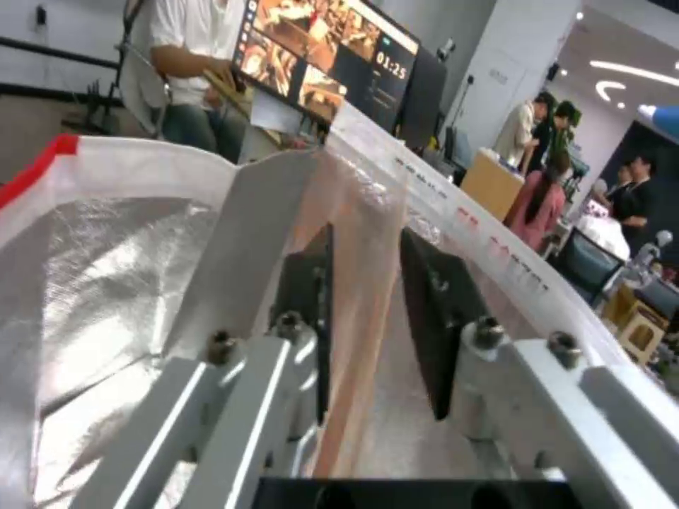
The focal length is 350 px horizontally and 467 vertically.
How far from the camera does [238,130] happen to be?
1.623 meters

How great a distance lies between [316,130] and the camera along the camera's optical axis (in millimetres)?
1331

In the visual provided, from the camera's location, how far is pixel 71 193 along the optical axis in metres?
0.172

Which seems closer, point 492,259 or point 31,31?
point 492,259

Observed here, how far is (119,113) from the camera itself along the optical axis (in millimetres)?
2542

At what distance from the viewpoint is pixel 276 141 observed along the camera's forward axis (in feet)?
4.145

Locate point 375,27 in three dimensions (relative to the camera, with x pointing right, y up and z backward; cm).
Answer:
(13.0, 61.4, -123.4)

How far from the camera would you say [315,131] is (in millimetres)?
1332

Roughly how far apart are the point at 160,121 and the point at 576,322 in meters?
1.751

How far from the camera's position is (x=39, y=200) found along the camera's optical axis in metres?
0.157

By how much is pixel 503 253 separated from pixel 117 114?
2.982 m

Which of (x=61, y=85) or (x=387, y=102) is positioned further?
(x=61, y=85)

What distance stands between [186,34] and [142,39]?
0.651 ft

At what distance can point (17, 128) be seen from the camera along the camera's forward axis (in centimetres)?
197.8

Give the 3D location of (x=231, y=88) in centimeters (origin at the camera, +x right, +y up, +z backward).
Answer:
(-44.3, 51.5, -140.8)

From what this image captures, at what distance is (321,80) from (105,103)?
2079mm

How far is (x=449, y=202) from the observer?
23.8 centimetres

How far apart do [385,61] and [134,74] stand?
48.96 inches

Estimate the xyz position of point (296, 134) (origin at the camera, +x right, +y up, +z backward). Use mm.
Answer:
(-162, 343, -1308)

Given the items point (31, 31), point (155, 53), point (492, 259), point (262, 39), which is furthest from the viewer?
point (31, 31)

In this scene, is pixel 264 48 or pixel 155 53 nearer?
pixel 264 48

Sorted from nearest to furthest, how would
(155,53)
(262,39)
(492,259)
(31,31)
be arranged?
(492,259) → (262,39) → (155,53) → (31,31)

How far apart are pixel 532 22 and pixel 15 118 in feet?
17.663
